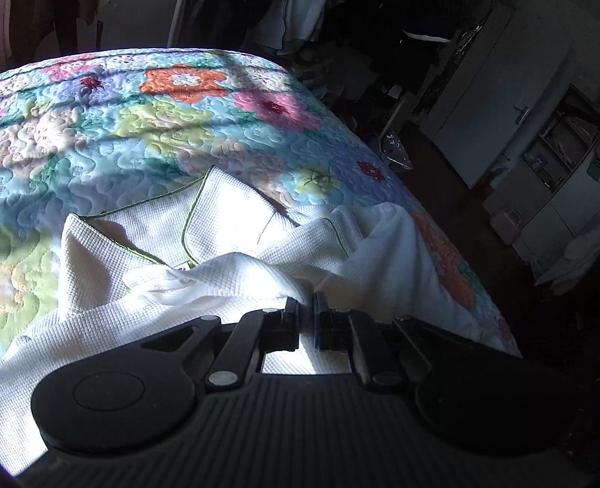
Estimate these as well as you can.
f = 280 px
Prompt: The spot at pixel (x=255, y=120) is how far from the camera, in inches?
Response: about 15.8 inches

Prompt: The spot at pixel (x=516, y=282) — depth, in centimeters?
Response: about 167.4 centimeters

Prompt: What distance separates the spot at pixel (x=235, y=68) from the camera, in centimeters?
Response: about 53.0 centimeters

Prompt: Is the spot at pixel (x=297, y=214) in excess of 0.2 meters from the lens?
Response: yes

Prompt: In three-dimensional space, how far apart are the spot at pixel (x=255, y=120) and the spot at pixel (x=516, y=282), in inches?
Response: about 86.7 inches

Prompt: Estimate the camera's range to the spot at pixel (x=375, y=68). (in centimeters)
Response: about 126.0 centimeters

